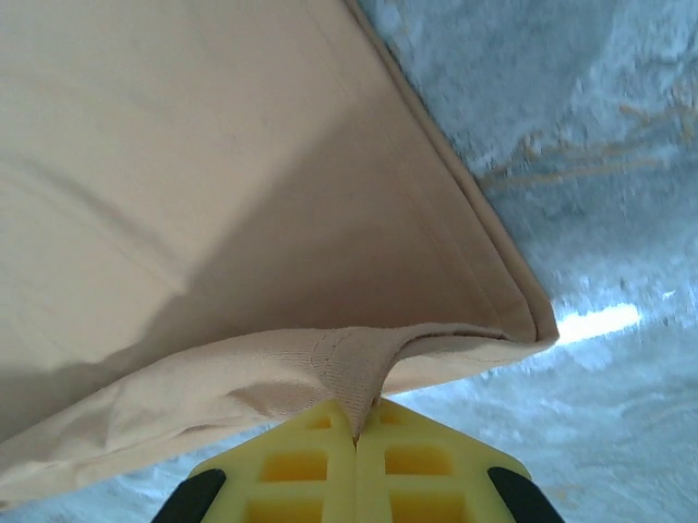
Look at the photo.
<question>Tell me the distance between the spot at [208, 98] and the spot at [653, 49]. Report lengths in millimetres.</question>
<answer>about 137 millimetres</answer>
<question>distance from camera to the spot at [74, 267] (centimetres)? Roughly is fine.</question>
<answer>about 22 centimetres</answer>
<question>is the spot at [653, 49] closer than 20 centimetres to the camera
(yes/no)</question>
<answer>yes</answer>
